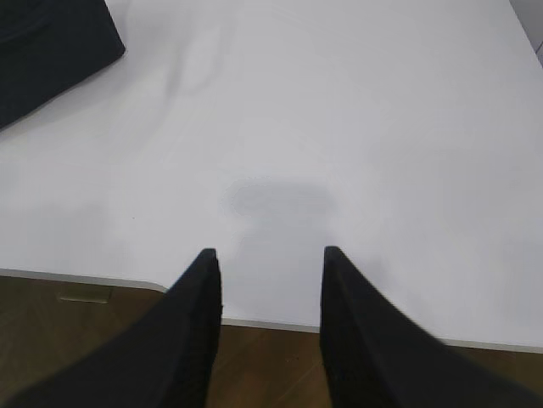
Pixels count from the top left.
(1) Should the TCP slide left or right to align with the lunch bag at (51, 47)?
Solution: left
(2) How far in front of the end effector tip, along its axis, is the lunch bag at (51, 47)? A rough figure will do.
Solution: 35 cm
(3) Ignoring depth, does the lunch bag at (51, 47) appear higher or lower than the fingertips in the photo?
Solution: higher
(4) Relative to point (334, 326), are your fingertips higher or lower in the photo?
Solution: higher
